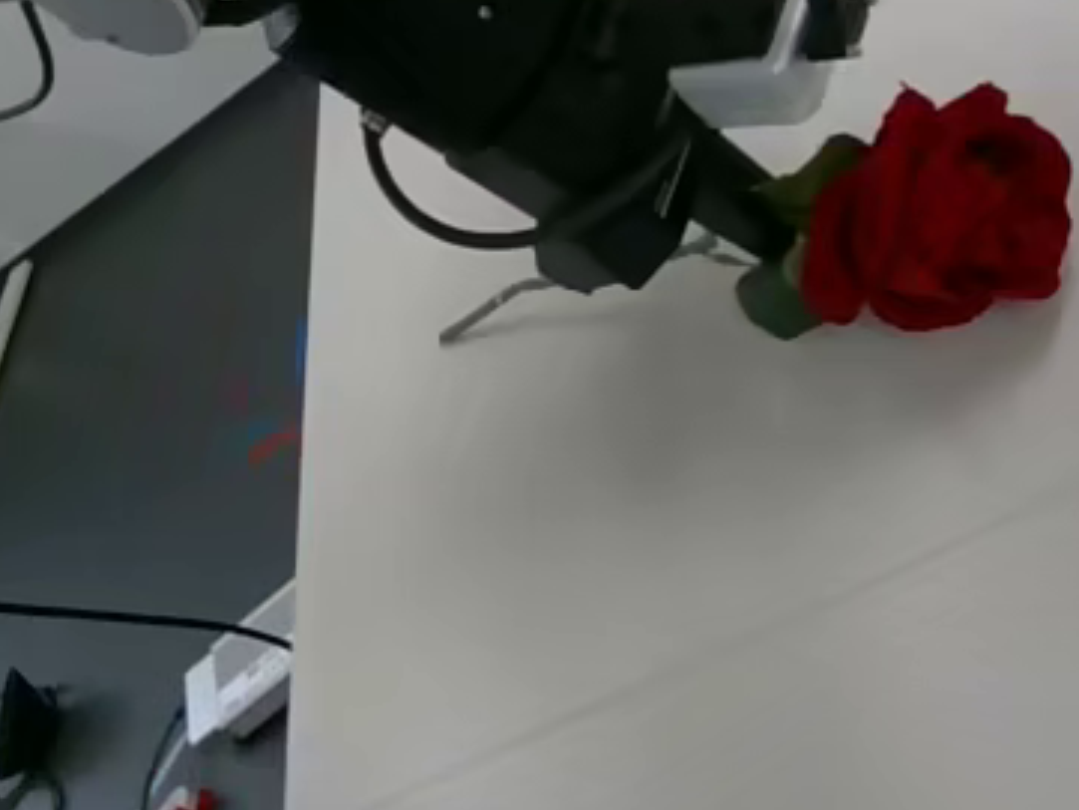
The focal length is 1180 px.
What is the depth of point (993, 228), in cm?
37.7
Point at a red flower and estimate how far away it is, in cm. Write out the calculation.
Position in the image: (969, 207)
Opposite edges: (814, 207), (1065, 207)
Span in the image = 1065 − 814 = 251 px
True span ≈ 8.0 cm
Distance = focal length × true span / span in the image = 1180 × 8.0 / 251 = 37.6 cm
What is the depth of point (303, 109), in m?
2.643
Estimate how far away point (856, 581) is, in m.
0.377
